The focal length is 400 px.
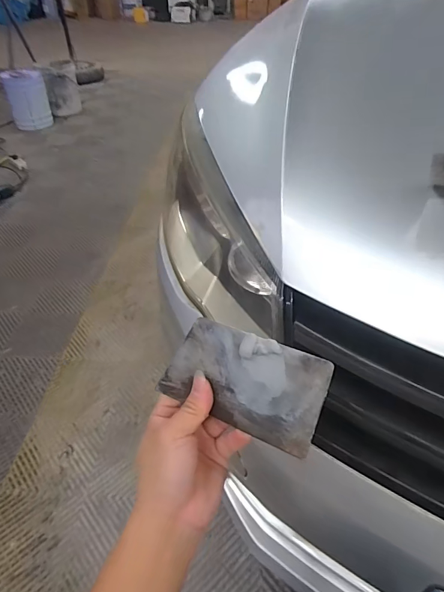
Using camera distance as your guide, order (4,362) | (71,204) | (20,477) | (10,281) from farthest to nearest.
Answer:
1. (71,204)
2. (10,281)
3. (4,362)
4. (20,477)

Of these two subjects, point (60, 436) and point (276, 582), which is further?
point (60, 436)

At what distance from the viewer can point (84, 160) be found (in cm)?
214.4

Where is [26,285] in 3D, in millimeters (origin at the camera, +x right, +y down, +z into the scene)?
(-742, -40, 1510)

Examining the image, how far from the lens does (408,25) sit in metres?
0.64

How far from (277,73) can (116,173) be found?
1.73 meters

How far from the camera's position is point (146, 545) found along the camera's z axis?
278 millimetres

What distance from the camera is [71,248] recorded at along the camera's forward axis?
1651 millimetres

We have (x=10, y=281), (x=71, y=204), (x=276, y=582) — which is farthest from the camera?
(x=71, y=204)

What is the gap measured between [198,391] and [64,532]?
792mm

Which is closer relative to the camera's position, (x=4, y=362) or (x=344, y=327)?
(x=344, y=327)

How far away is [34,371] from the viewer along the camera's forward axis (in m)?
1.20

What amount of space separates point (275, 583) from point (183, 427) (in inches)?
27.82

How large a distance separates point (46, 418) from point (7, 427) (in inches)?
3.77

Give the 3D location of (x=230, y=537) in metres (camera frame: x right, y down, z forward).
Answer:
(0.019, 0.523, 0.863)

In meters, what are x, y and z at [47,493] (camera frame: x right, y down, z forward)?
(-0.415, 0.469, 0.944)

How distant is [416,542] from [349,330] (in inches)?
12.41

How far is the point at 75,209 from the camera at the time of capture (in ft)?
6.26

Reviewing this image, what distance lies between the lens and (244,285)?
54.8 centimetres

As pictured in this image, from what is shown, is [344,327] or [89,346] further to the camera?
[89,346]

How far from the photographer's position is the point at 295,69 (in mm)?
528

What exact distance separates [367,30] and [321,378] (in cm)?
60.7

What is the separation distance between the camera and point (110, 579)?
27.2cm
